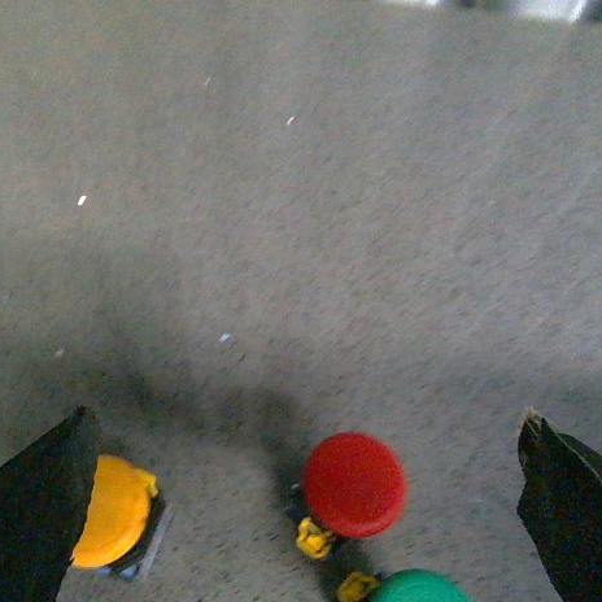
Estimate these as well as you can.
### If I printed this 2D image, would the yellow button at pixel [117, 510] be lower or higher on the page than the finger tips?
The yellow button at pixel [117, 510] is lower in the 2D image.

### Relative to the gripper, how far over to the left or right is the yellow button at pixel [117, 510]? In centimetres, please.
For the yellow button at pixel [117, 510]: 5.9 centimetres to the left.

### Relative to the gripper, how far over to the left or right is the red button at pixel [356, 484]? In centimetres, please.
For the red button at pixel [356, 484]: 2.7 centimetres to the right.

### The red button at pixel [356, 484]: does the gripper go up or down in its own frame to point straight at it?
In the gripper's own frame, pointing straight at the red button at pixel [356, 484] requires the gripper to move down.

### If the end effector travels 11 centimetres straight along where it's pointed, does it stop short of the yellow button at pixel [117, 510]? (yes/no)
No.

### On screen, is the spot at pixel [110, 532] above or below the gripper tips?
In the camera image, the spot at pixel [110, 532] is below the gripper tips.

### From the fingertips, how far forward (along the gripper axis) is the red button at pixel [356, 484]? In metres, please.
That'd be 0.057 metres.

